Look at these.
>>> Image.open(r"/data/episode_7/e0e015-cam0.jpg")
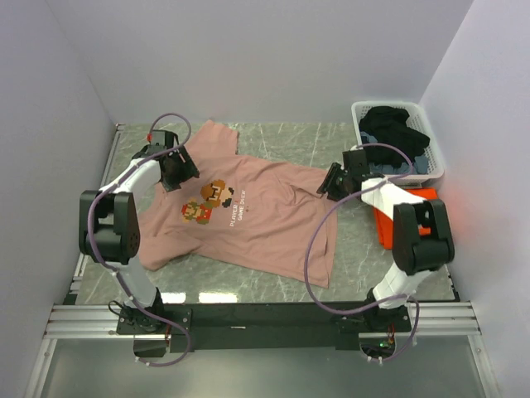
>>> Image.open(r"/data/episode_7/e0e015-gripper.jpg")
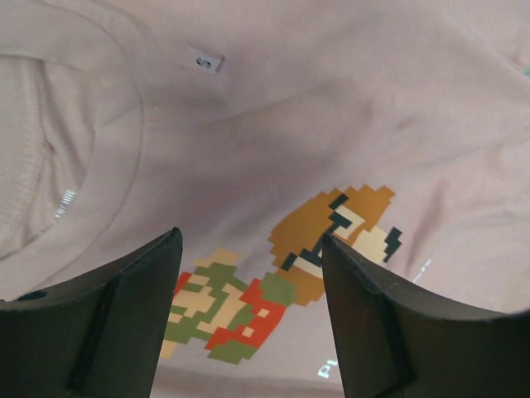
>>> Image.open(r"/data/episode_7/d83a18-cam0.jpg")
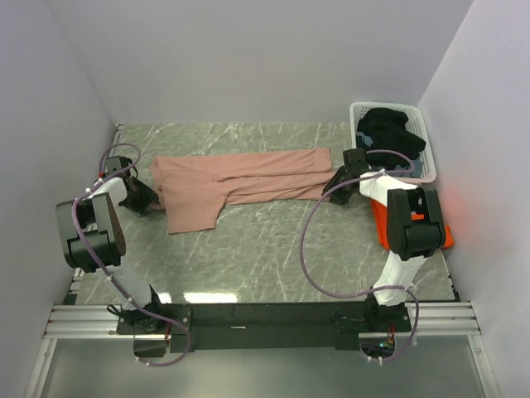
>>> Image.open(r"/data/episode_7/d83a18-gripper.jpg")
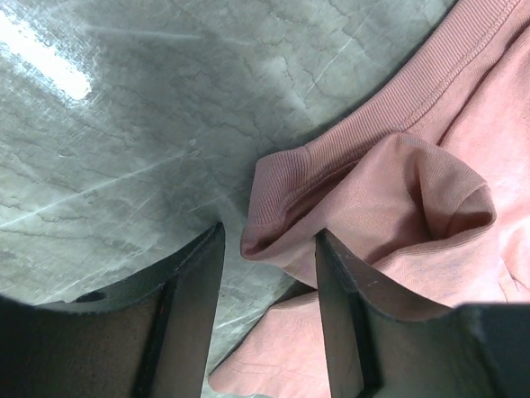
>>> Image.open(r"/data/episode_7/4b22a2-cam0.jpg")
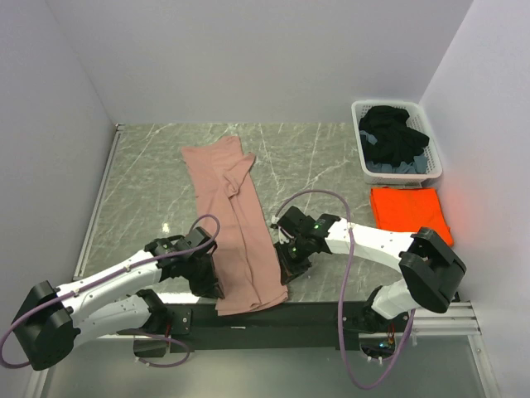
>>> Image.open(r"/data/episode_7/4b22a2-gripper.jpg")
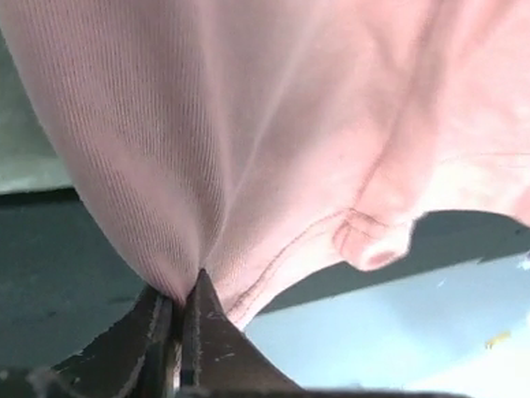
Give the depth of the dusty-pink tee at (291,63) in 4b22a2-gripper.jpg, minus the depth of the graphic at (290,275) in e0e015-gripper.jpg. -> -8.3 centimeters.
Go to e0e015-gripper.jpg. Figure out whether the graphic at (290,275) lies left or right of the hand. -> Right.
